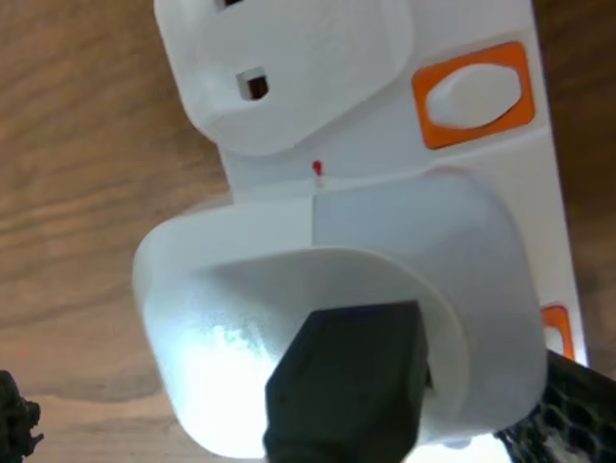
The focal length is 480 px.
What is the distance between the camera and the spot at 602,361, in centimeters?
12.8 centimeters.

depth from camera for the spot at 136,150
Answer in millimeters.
136 millimeters.

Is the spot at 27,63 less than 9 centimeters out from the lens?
Nope.

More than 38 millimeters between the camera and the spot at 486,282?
Yep.

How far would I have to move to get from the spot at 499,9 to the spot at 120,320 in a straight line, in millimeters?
138 millimeters.

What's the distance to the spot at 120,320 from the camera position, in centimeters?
15.6 centimeters.

